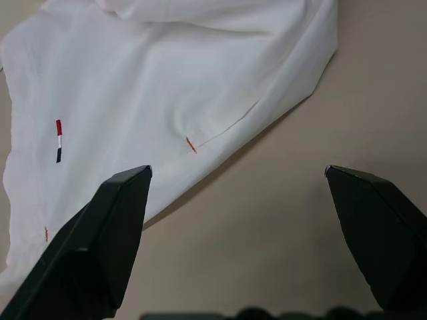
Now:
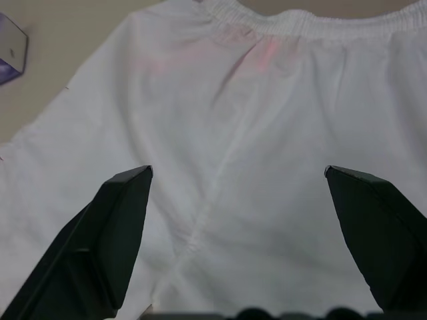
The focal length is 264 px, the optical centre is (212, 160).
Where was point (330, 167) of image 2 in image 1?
on the gripper
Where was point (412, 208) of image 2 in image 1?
on the gripper
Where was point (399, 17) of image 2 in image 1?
out of view
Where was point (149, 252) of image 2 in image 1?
out of view
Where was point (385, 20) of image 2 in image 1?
out of view
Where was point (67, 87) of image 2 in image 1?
out of view
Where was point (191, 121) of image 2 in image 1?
out of view
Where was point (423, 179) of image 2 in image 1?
out of view
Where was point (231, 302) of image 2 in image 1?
out of view
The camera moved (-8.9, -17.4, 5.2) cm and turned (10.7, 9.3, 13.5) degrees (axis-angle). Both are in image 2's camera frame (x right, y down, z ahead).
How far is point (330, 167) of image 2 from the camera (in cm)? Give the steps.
Match in image 1: it moves with the camera, so can't triangulate
Depth ≈ 10.2 cm
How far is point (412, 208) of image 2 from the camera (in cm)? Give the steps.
Match in image 1: it moves with the camera, so can't triangulate
Depth ≈ 6.8 cm
